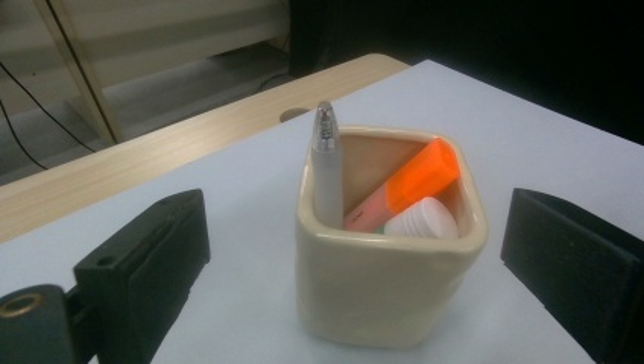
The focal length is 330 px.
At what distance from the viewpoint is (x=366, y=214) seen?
19.2cm

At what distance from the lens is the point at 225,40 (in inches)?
59.67

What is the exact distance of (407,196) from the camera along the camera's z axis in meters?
0.168

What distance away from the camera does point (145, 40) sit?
4.124 feet

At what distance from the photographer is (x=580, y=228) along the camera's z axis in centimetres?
7.1

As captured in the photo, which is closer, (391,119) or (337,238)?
(337,238)

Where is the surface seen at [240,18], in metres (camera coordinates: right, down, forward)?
(-0.377, -0.756, 1.516)

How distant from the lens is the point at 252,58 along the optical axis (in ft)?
6.574

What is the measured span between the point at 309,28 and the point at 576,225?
1645 millimetres

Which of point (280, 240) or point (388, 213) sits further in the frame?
point (280, 240)

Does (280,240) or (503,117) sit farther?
(503,117)

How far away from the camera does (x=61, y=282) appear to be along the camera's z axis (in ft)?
0.723

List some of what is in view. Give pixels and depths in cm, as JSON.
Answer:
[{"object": "grey pen", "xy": [327, 161], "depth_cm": 11.5}, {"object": "orange highlighter", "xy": [413, 178], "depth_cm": 16.6}]

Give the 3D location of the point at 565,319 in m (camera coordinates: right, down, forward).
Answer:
(0.056, 0.032, 0.075)

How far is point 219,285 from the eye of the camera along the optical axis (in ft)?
0.739

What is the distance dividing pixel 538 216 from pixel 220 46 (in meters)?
1.650

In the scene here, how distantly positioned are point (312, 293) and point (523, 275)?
9.9 centimetres

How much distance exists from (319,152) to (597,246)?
0.251 ft
